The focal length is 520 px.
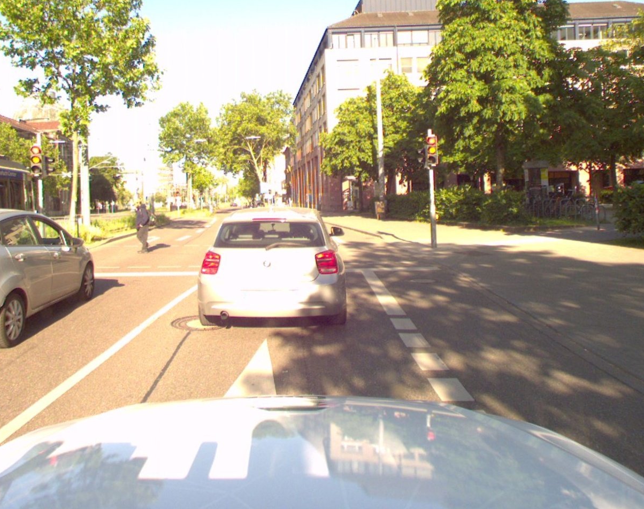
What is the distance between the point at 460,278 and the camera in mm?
10065

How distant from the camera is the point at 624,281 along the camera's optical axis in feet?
29.2

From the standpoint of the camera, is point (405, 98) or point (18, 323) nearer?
point (18, 323)

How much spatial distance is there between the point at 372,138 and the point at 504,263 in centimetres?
2919

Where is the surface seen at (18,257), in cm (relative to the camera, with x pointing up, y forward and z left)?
(-3, 531, 326)

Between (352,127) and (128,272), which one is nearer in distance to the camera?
(128,272)

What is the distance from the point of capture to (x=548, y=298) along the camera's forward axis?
777cm

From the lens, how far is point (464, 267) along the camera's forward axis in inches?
443

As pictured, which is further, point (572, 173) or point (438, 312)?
point (572, 173)

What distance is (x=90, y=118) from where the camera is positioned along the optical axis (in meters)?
19.5

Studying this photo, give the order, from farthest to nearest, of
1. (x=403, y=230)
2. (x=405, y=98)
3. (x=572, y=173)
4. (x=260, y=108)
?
(x=260, y=108), (x=572, y=173), (x=405, y=98), (x=403, y=230)

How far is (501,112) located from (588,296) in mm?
14275

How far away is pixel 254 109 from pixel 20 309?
2861 inches

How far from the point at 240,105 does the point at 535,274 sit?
70682mm

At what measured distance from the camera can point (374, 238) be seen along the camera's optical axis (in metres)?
20.2

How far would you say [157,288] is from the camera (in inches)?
342

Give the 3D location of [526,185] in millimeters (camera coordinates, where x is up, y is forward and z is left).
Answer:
(3508, 26705, -10026)

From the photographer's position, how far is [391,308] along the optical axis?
285 inches

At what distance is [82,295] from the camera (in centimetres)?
770

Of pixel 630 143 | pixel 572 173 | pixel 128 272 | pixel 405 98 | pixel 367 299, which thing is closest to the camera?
pixel 367 299

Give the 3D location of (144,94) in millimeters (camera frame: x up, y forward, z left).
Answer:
(5719, 17898, 6506)

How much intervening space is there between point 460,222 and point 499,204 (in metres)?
3.14

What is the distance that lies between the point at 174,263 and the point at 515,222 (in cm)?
1354
